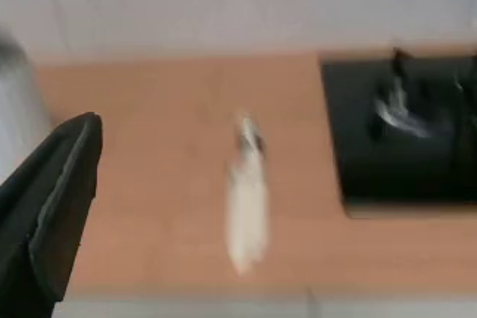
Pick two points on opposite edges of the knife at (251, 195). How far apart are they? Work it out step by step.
Actual size ≈ 5.0 cm
Edge pixels: (228, 195), (267, 195)
Size in pixels = 267 - 228 = 39 px
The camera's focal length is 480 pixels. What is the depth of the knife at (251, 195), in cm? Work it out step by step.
Distance from the camera = focal length · actual size / size in pixels = 480 · 5.0 / 39 = 61.5 cm
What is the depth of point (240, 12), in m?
0.95
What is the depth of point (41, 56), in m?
1.02
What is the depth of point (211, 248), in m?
0.52
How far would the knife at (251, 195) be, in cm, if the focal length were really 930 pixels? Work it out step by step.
Distance from the camera = focal length · actual size / size in pixels = 930 · 5.0 / 39 = 119.2 cm
